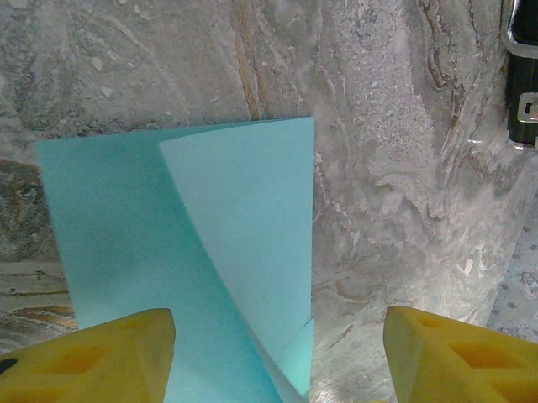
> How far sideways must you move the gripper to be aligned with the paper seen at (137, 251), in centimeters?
Left: 4.3 centimeters.
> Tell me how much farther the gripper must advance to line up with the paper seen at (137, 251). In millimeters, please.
16 millimeters.
